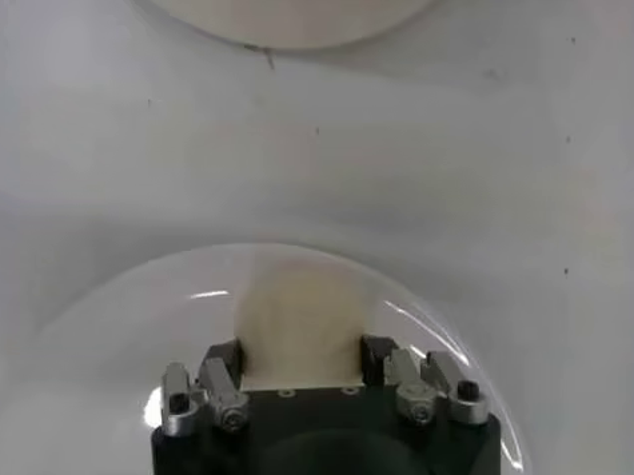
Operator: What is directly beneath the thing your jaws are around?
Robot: A shiny white plate
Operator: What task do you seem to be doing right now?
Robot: Picking up or placing a pale, rounded object
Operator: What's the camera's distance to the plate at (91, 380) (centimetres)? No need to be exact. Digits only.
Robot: 23
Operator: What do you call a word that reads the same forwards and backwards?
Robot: It is called a palindrome.
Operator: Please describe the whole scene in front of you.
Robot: My black and metal gripper is at the bottom of the view, with its jaws around a pale, rounded, bun-like object over a shiny white plate. The plate is on a whitish surface with a few small dark specks. Part of another pale, round-edged object shows at the top.
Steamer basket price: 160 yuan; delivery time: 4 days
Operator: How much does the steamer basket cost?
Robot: The steamer basket costs 160 yuan.
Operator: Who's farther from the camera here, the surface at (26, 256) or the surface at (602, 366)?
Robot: surface at (602, 366)
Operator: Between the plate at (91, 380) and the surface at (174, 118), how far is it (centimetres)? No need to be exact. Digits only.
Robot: 17
